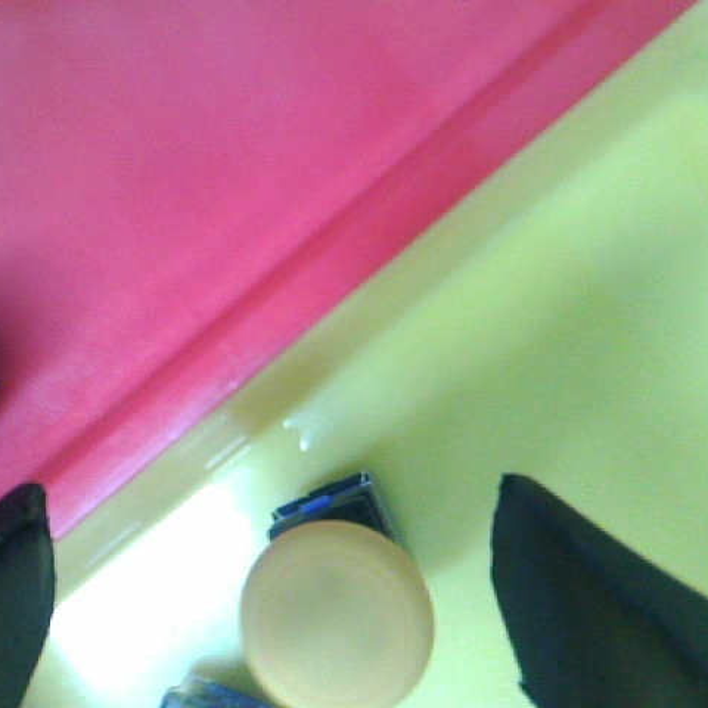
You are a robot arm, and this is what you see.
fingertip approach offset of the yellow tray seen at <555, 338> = 9.7 cm
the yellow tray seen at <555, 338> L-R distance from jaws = Right 7.7 cm
